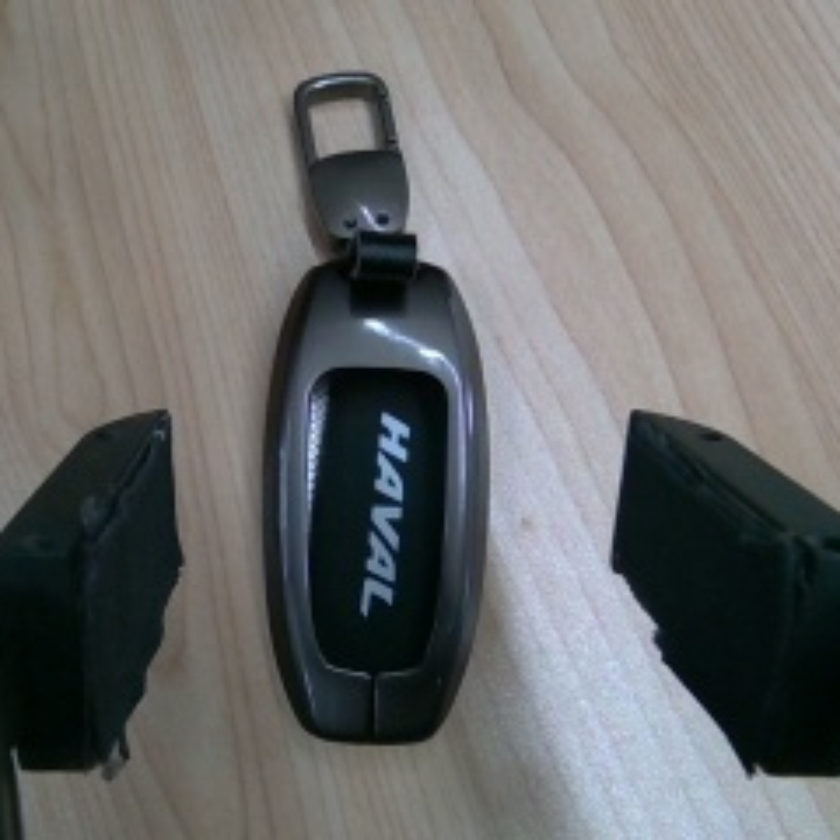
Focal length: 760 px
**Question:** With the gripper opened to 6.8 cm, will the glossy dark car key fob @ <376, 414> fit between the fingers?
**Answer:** yes

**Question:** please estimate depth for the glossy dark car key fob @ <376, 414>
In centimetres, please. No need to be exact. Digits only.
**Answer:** 14

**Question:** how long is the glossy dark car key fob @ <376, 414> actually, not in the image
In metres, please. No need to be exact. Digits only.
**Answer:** 0.14

